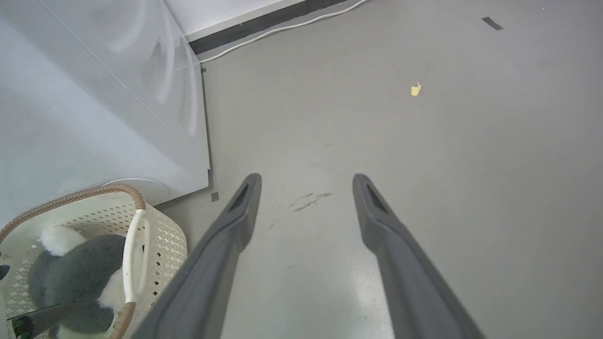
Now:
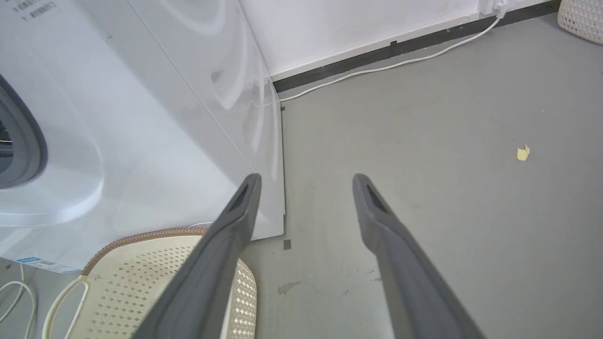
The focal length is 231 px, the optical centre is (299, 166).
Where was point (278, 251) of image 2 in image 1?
[206, 204]
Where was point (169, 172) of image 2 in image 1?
[55, 117]
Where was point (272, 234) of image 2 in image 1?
[197, 188]
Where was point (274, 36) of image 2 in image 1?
out of view
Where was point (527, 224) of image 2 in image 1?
[416, 147]
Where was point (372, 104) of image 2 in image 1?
[291, 59]
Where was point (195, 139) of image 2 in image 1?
[72, 73]
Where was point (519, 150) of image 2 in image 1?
[412, 88]
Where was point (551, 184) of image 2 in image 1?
[436, 113]
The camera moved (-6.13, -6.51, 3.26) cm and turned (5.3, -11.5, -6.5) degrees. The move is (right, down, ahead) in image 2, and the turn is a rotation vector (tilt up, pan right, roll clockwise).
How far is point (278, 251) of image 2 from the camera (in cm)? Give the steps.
Match in image 1: (206, 204)
Lens distortion: small
With the camera's turn undone = (206, 204) rotated by (-5.3, 11.5, 6.5) degrees = (251, 216)
Disparity in y = 216 - 251 = -35 px
Pixels from centre = 216 - 166 = 50 px
Depth = (focal length * move down - pixels from centre * move ahead) / disparity = (231 * (-6.51) - 50 * 3.26) / (-35) = (-1503.81 - 163) / (-35) = -1666.81 / (-35) = 47.6 cm
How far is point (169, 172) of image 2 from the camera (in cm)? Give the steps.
Match in image 1: (55, 117)
Lens distortion: too large to triangulate
Depth: about 27.9 cm
